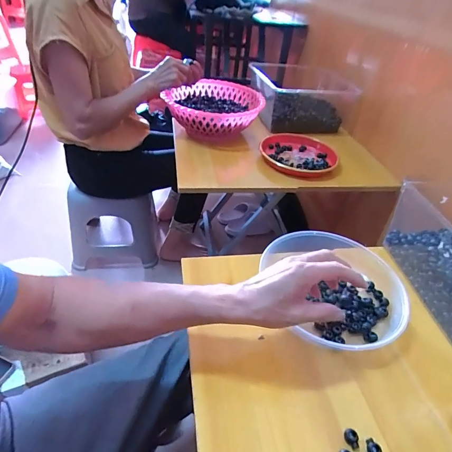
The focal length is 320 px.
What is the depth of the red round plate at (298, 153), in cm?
91.6
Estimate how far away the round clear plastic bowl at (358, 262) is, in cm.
51.6
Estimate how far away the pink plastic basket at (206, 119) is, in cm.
97.9
